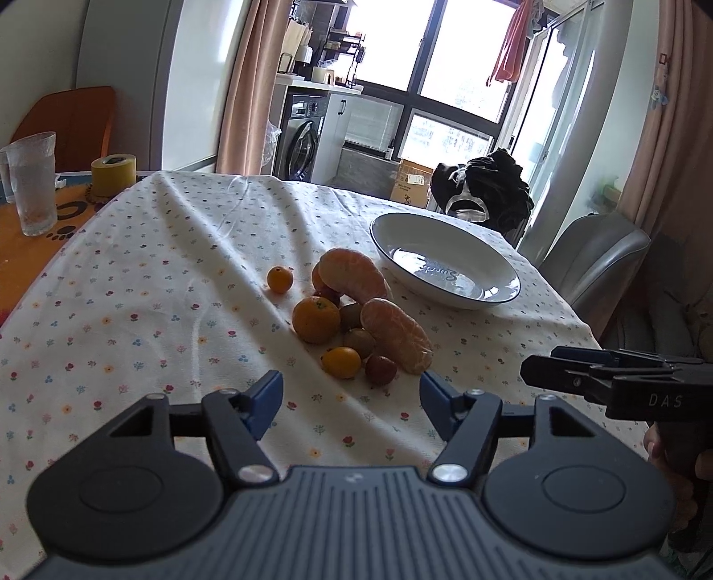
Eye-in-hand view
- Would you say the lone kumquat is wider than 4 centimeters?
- No.
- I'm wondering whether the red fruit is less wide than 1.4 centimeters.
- No.
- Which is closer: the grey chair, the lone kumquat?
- The lone kumquat.
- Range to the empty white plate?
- 43.9 centimeters.
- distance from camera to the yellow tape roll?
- 38.1 centimeters.
